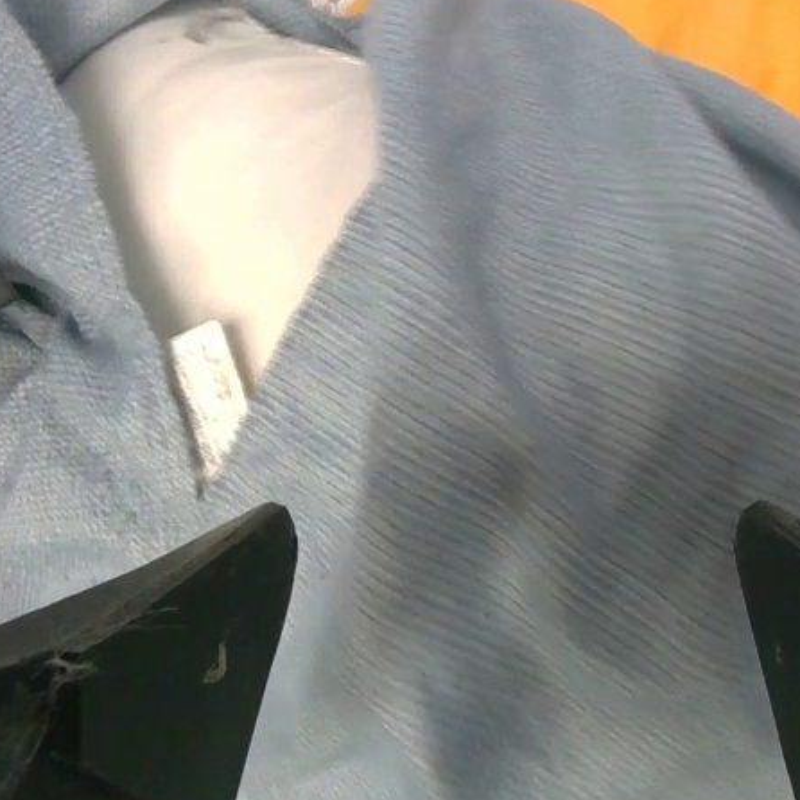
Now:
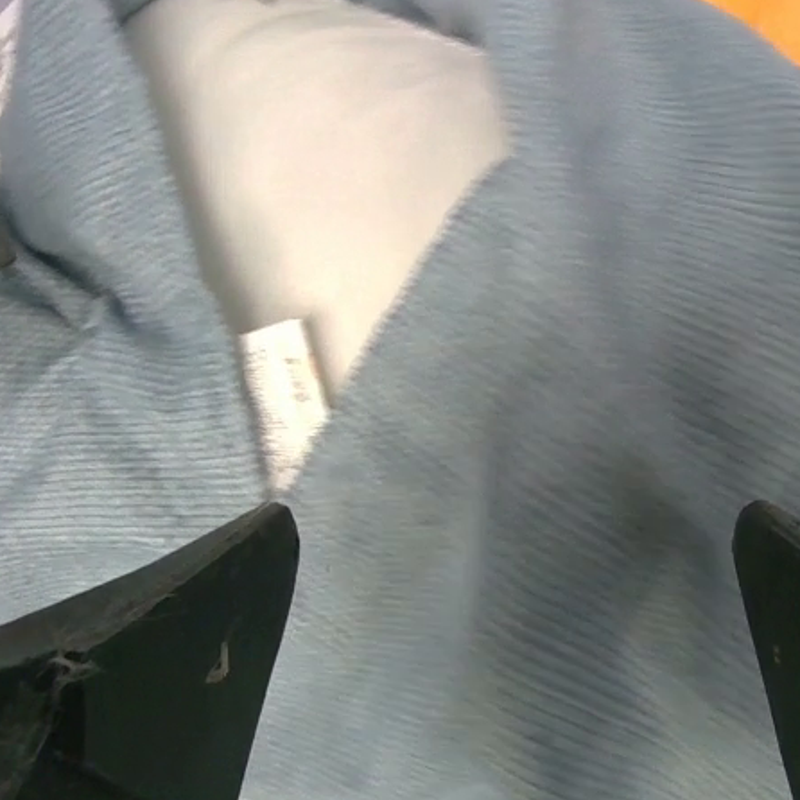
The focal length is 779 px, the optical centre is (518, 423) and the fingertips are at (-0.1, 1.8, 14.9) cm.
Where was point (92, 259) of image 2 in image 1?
[39, 279]
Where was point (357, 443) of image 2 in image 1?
[275, 431]
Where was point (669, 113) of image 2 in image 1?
[543, 108]
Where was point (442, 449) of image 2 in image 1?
[345, 430]
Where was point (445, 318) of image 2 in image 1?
[346, 311]
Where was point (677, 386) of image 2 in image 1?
[539, 356]
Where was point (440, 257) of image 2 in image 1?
[341, 255]
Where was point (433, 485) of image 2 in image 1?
[339, 464]
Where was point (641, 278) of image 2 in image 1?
[508, 259]
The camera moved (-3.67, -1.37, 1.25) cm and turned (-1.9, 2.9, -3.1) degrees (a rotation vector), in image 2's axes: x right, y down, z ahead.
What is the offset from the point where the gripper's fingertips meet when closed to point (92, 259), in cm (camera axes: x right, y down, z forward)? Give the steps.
Same point in image 1: (39, 279)
Lens distortion: small
Corrected for the turn = (39, 279) rotated by (1.9, -2.9, 3.1) degrees = (-11, 219)
Disparity in x = -11 - 92 = -103 px
Pixels from centre = -11 - 518 = -529 px
Depth = (focal length * move right - pixels from centre * move ahead) / disparity = (779 * (-3.67) - (-529) * 1.25) / (-103) = (-2858.93 - (-661.25)) / (-103) = -2197.68 / (-103) = 21.3 cm
Right of the camera = (x - centre x) * depth / focal length = (92 - 518) * 21.3 / 779 = -11.6 cm
Down from the camera = (y - centre y) * depth / focal length = (259 - 423) * 21.3 / 779 = -4.5 cm
From the fingertips = (right, down, depth) - fingertips = (-11.6, -4.5, 21.3) - (-0.1, 1.8, 14.9) = (-11.5, -6.3, 6.4) cm
Would closing now pinch that exact spot? no
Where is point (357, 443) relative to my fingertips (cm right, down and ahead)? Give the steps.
Same point in image 1: (275, 431)
Lens distortion: small
Corrected for the turn = (275, 431) rotated by (1.9, -2.9, 3.1) degrees = (232, 391)
Disparity in x = 232 - 357 = -125 px
Pixels from centre = 232 - 518 = -286 px
Depth = (focal length * move right - pixels from centre * move ahead) / disparity = (779 * (-3.67) - (-286) * 1.25) / (-125) = (-2858.93 - (-357.5)) / (-125) = -2501.43 / (-125) = 20.0 cm
Right of the camera = (x - centre x) * depth / focal length = (357 - 518) * 20.0 / 779 = -4.1 cm
Down from the camera = (y - centre y) * depth / focal length = (443 - 423) * 20.0 / 779 = 0.5 cm
From the fingertips = (right, down, depth) - fingertips = (-4.1, 0.5, 20.0) - (-0.1, 1.8, 14.9) = (-4.0, -1.3, 5.1) cm
Would closing now pinch that exact spot? no
